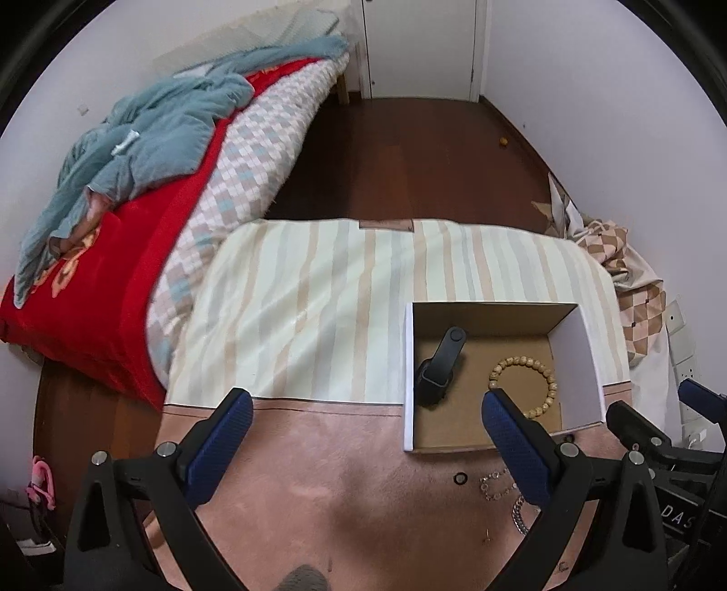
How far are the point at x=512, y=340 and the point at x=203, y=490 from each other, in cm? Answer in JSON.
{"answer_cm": 30.0}
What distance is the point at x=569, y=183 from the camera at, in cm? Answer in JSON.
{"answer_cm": 90.6}
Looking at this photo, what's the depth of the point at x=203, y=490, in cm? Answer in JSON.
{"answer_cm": 6.0}
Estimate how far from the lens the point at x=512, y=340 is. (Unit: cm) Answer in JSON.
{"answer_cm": 27.4}
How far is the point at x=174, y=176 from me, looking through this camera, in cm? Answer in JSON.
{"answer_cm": 41.3}
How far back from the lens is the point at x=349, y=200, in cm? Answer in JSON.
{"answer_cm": 106.6}
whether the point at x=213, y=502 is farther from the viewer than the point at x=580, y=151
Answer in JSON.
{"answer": false}
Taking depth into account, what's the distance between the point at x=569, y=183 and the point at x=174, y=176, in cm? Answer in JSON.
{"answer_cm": 141.3}
